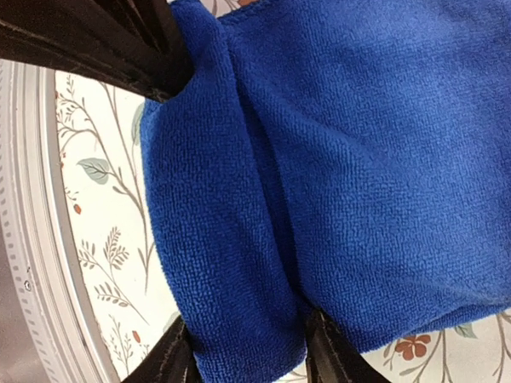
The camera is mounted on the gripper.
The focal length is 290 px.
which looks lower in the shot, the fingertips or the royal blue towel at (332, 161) the fingertips
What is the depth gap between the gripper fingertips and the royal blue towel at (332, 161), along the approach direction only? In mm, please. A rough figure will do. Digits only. 19
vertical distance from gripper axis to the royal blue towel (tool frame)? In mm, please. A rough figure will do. up: 54
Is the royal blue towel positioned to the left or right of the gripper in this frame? right
